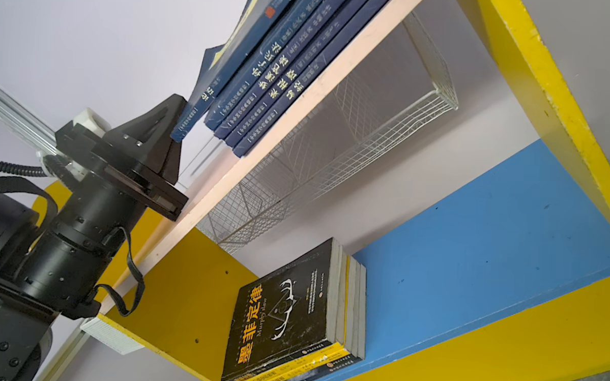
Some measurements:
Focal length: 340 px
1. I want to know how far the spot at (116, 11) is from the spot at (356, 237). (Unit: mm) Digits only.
587
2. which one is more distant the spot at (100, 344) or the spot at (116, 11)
spot at (100, 344)
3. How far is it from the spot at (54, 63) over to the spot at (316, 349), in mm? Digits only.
711
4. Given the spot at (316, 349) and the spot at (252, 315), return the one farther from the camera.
spot at (252, 315)
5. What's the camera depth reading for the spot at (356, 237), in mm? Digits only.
748
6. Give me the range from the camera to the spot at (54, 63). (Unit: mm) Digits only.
698
